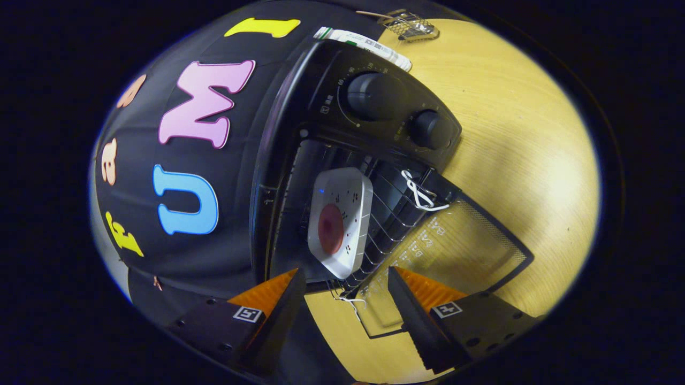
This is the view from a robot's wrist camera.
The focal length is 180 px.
**How far away does point column 401, row 225 sit from the point where this was shot in meters?**
0.176m

**Please estimate how far the toaster oven at pixel column 374, row 133 lies from point column 346, row 298. Answer in meters.**
0.253m

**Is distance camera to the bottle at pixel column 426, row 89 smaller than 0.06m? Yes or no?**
no bottle visible

**Please report the distance between the lens and point column 481, row 129. Answer in meters.**
0.149m

